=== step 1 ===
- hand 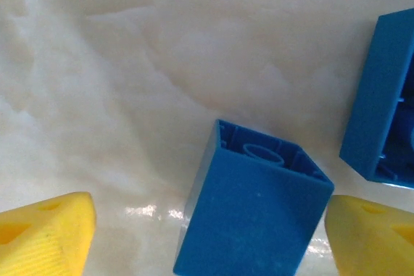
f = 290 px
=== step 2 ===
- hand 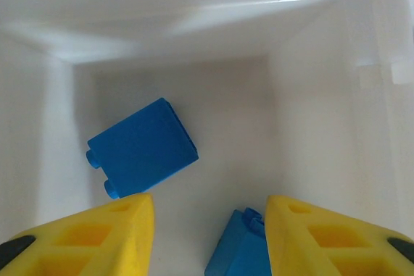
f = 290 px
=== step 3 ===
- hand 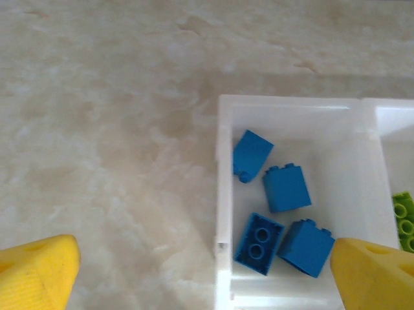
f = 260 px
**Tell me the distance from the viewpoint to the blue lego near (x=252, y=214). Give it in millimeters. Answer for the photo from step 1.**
72 millimetres

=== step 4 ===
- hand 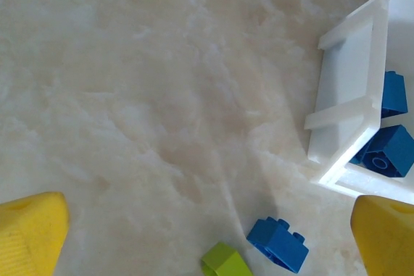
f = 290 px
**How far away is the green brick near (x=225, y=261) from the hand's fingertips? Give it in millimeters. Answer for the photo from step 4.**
117 millimetres

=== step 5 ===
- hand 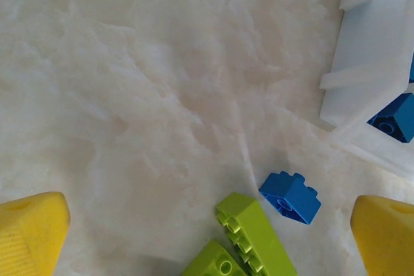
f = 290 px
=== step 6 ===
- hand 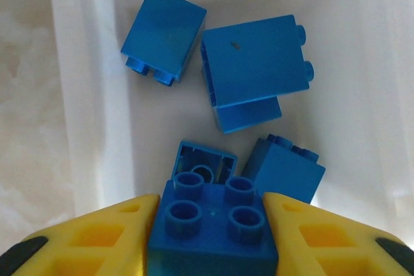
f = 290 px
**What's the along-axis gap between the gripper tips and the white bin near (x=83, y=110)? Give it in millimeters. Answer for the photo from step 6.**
19 millimetres

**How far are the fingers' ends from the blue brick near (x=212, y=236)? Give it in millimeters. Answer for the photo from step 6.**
23 millimetres

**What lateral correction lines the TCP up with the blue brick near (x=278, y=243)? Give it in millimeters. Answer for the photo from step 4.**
49 millimetres right

